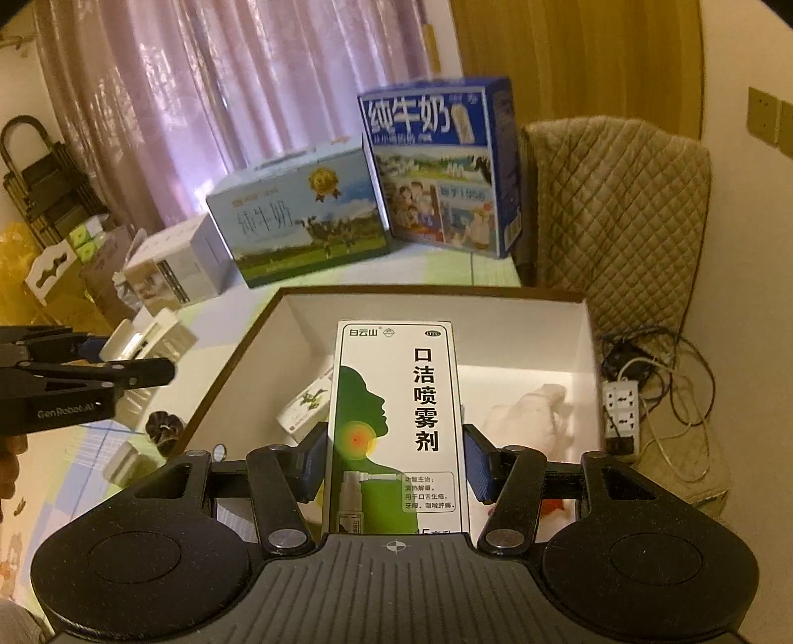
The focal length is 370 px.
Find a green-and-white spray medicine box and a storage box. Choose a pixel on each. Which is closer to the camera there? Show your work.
Green-and-white spray medicine box: pixel (395, 472), depth ≈ 12.5 cm
Storage box: pixel (441, 139), depth ≈ 47.6 cm
Comparison: 12.5 < 47.6
Closer: green-and-white spray medicine box
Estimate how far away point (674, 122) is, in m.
0.470
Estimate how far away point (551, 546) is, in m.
0.053
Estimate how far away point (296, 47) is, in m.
1.053
